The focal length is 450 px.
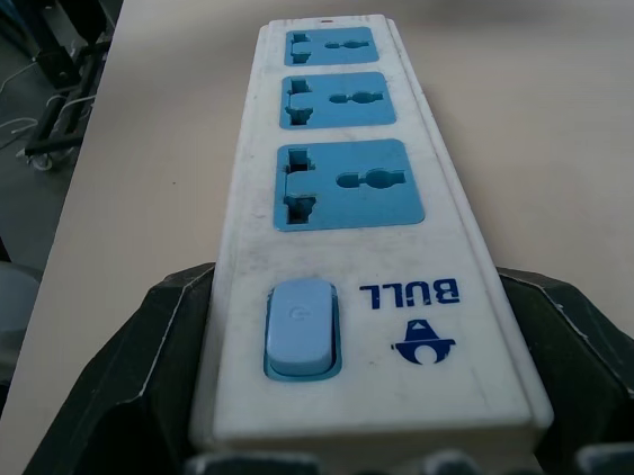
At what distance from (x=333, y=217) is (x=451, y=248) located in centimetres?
2.4

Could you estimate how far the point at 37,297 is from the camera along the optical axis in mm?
143

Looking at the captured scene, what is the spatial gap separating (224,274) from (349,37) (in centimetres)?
11.1

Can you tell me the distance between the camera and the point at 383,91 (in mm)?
129

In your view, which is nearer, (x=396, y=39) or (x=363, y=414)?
(x=363, y=414)

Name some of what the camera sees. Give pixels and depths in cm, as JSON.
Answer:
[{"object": "sockets", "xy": [348, 184], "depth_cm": 10.3}]

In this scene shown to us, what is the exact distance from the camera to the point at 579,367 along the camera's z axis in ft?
0.207

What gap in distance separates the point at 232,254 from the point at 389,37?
111 millimetres

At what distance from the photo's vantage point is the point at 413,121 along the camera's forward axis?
0.385 ft

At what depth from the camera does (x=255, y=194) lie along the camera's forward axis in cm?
9.9

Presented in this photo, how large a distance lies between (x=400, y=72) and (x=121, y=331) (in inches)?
4.40

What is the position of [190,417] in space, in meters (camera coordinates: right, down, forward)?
(-0.019, 0.026, 0.065)

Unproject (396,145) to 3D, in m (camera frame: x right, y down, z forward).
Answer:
(0.019, -0.022, 0.108)

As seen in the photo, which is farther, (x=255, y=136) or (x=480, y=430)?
(x=255, y=136)

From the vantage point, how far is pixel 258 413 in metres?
0.064

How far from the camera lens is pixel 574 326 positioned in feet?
0.212

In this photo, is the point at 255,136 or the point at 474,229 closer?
the point at 474,229

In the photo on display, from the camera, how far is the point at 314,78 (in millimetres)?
136
